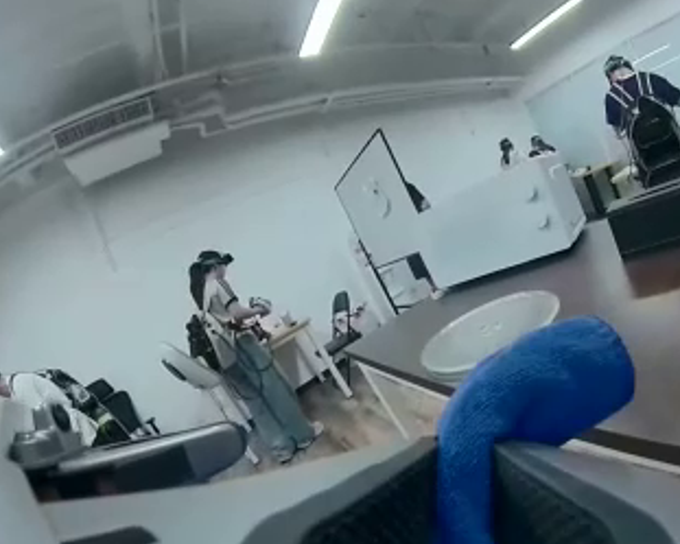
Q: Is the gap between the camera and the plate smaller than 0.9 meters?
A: Yes
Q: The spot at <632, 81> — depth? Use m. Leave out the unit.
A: 1.29
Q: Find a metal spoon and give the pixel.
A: Not found
